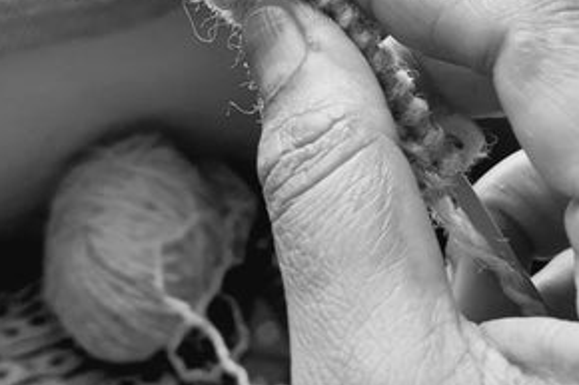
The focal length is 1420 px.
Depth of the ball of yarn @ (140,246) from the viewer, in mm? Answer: 396 mm
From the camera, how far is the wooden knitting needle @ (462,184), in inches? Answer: 10.3 in
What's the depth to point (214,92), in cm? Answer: 41.0 cm
